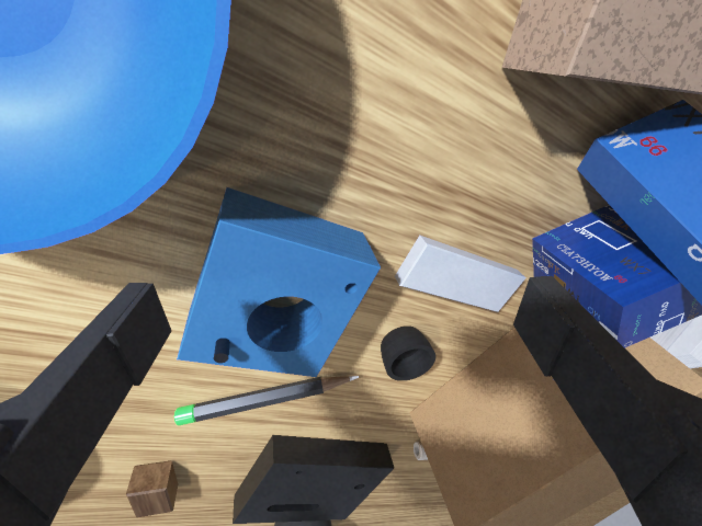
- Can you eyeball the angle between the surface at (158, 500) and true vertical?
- 90°.
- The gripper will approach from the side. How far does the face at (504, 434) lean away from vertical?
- 0°.
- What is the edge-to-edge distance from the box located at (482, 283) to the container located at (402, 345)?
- 3.1 cm.
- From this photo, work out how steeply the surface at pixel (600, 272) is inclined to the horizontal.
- 90°.
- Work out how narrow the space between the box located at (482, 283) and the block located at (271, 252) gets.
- 3.1 cm.
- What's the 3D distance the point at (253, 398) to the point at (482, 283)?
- 16.0 cm.
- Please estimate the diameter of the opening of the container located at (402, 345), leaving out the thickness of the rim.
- 2.7 cm.
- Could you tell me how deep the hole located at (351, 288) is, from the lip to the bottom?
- 0.5 cm.
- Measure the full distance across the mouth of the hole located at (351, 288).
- 0.6 cm.
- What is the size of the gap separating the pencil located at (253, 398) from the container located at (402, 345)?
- 2.1 cm.
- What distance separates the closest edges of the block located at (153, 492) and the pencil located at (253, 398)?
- 5.5 cm.
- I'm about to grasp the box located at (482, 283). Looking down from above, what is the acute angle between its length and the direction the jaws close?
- 26°.
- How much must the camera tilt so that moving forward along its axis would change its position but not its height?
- 54°.
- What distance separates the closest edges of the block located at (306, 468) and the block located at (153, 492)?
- 5.0 cm.
